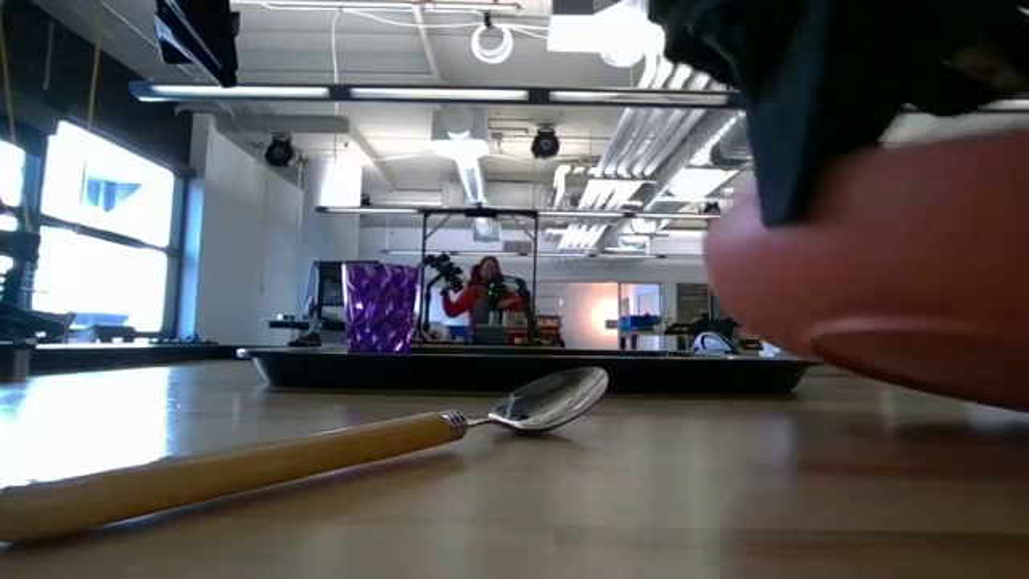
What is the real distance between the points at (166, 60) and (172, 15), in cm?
6.9
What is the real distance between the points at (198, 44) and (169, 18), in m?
0.028
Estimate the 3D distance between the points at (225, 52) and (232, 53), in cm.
0.4
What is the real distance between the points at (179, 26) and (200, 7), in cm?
4.1
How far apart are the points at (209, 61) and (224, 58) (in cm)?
2.8
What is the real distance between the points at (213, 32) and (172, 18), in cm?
5.4
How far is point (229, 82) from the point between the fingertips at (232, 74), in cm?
1.0
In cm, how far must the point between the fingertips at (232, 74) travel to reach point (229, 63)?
1.3
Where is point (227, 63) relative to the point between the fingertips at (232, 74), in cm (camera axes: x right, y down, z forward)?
0.3, -0.3, -1.3
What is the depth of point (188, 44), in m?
0.398
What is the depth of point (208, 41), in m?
0.376
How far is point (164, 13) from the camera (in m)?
0.399
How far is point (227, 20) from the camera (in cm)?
38.2
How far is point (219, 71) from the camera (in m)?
0.401
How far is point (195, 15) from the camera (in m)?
0.371
